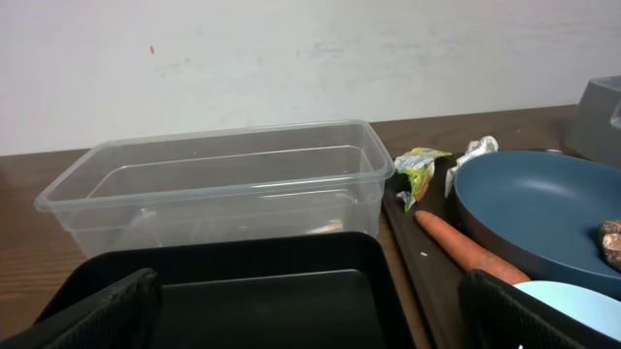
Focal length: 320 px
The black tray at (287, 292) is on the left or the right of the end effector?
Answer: Left
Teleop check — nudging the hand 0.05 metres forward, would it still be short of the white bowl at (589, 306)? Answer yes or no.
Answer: Yes
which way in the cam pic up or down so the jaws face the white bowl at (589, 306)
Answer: Down
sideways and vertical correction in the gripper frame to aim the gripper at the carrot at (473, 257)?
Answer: 0.146 metres right / 0.120 metres down
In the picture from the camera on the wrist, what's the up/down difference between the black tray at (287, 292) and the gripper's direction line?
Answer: 0.150 metres down
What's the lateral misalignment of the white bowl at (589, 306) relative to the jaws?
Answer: 0.189 metres right
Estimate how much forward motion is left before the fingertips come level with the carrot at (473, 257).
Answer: 0.152 metres
